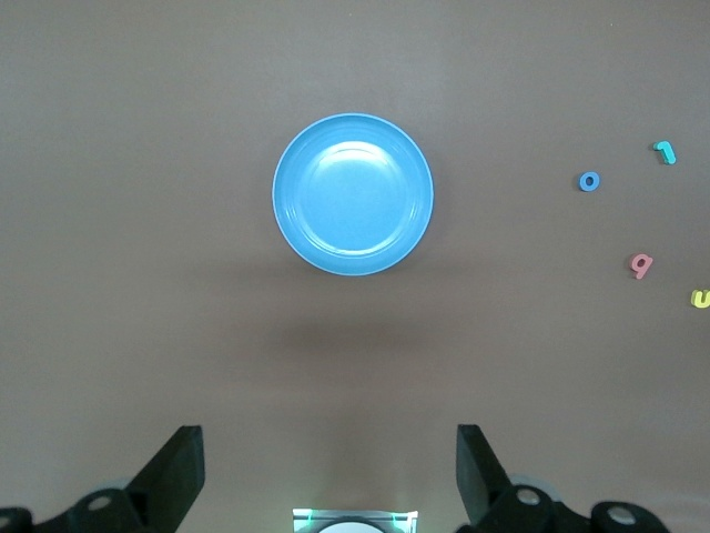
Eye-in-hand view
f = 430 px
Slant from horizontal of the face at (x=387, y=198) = 1 degree
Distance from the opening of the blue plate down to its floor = 1.9 cm
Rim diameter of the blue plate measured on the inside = 18.5 cm
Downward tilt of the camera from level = 77 degrees
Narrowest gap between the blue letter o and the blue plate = 19.1 cm
